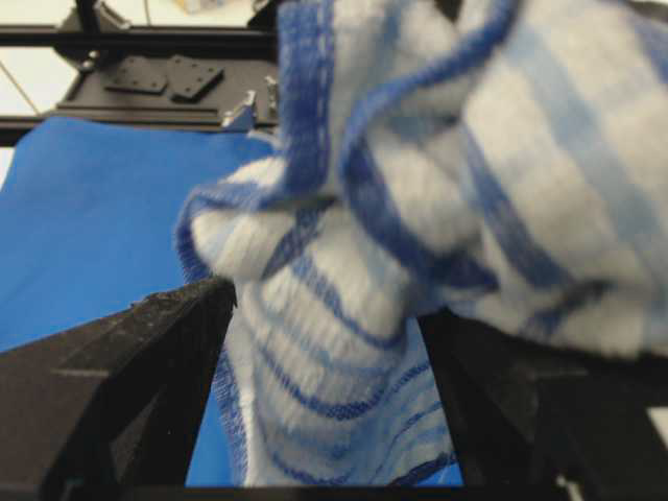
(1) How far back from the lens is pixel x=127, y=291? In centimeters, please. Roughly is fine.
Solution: 46 cm
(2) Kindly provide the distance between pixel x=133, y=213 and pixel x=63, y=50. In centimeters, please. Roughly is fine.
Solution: 30 cm
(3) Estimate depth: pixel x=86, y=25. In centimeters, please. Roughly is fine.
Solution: 70 cm
